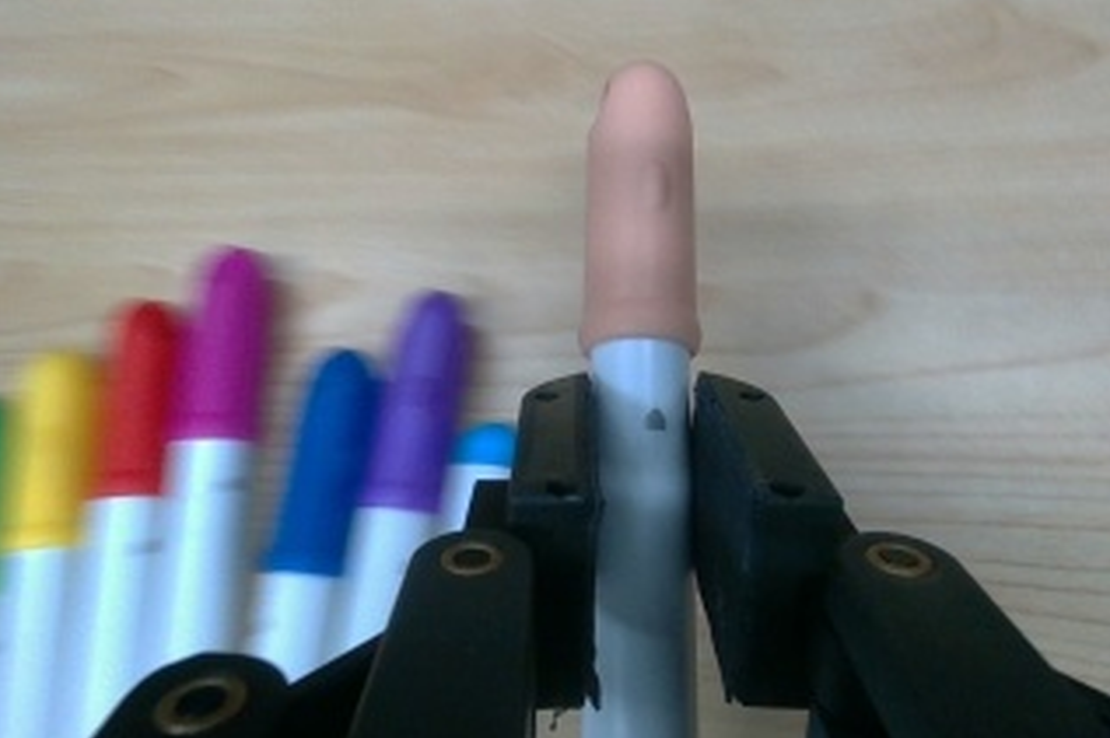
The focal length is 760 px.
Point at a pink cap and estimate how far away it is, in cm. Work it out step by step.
Location: (225, 355)
Opposite edges: (186, 341), (262, 350)
Span in the image = sqrt((262 - 186)^2 + (350 - 341)^2) = 77 px
Real span ≈ 1.6 cm
Depth = focal length * real span / span in the image = 760 * 1.6 / 77 = 15.8 cm
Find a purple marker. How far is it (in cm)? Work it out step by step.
Location: (393, 522)
Opposite edges: (368, 469), (440, 486)
Span in the image = sqrt((440 - 368)^2 + (486 - 469)^2) = 74 px
Real span ≈ 1.4 cm
Depth = focal length * real span / span in the image = 760 * 1.4 / 74 = 14.4 cm
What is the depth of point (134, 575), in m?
0.15
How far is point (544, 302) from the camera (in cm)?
16.9
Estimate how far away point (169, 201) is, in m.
0.20
